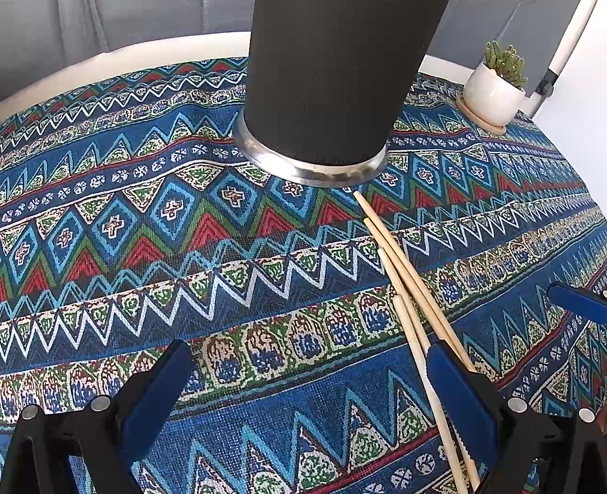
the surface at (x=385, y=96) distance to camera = 14.4 cm
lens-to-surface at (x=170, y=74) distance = 23.8 cm
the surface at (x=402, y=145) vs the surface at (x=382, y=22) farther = the surface at (x=402, y=145)
